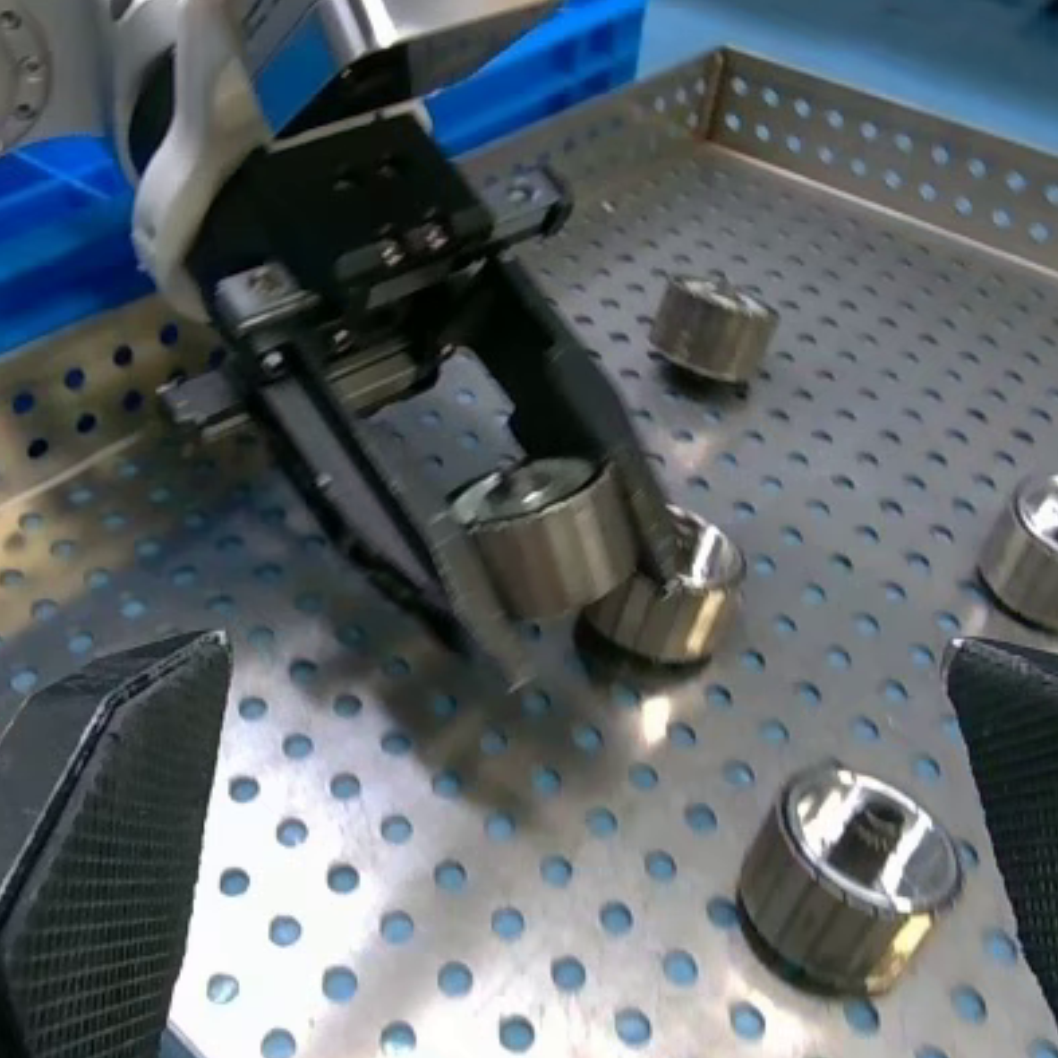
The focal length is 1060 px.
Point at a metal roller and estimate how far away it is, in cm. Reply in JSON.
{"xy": [849, 874], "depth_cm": 18.9}
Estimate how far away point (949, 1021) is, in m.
0.193
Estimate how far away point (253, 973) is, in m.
0.197
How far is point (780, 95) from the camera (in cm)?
43.7
